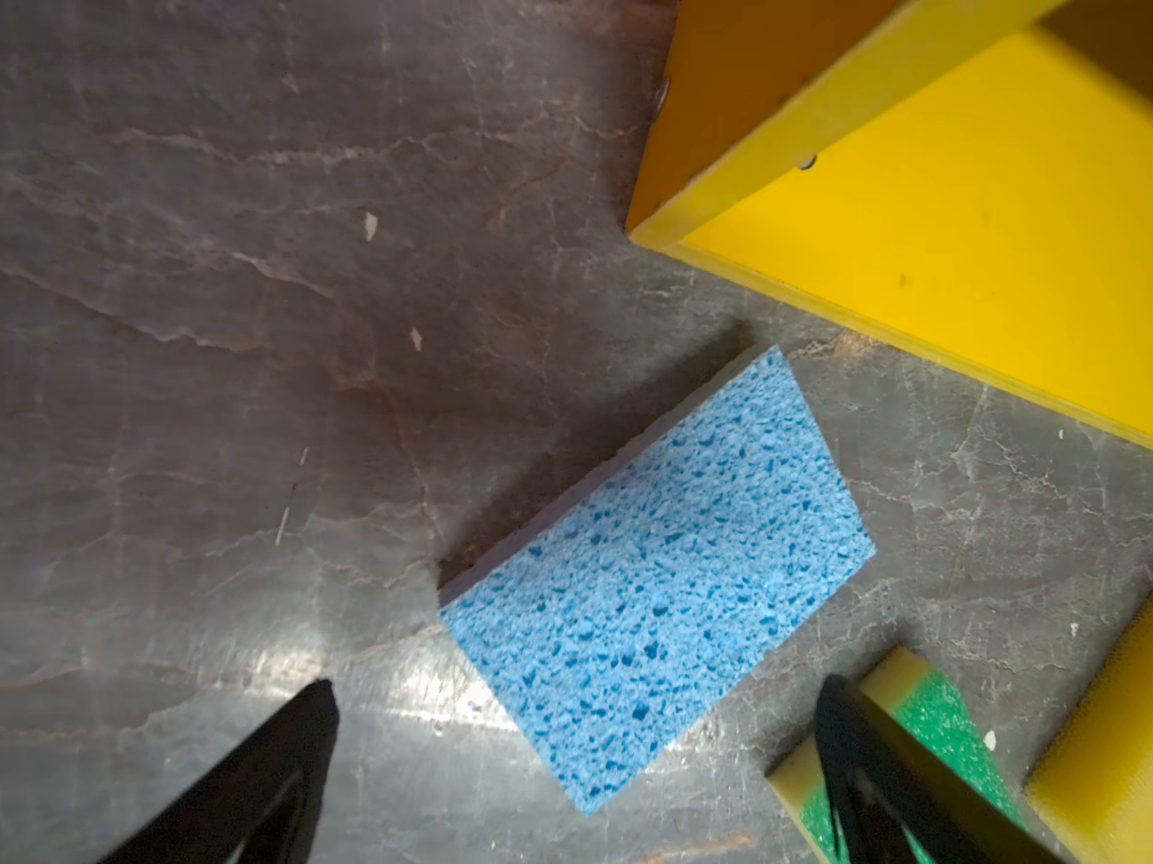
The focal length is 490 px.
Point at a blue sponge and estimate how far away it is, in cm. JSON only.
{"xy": [612, 619], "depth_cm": 13.8}
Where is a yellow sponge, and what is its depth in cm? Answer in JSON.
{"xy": [1145, 781], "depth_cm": 18.5}
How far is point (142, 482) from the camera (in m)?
0.119
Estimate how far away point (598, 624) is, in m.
0.137
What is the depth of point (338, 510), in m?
0.131
